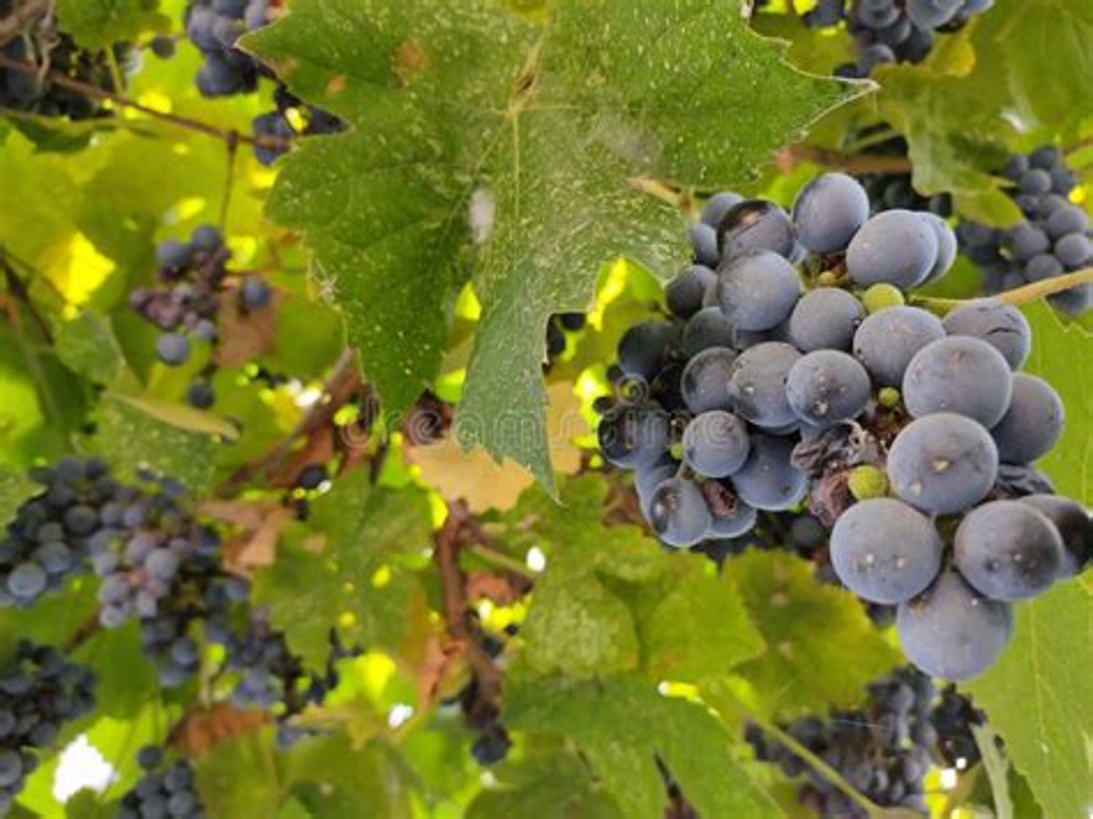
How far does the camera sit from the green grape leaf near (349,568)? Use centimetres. Estimated at 110.5cm.
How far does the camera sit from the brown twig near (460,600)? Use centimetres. Estimated at 112.5cm.
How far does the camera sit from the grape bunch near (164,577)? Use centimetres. Estimated at 109.0cm.
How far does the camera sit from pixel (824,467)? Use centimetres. Estimated at 74.0cm.
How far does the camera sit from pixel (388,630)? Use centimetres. Estimated at 110.9cm.
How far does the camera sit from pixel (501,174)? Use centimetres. Estimated at 87.6cm.
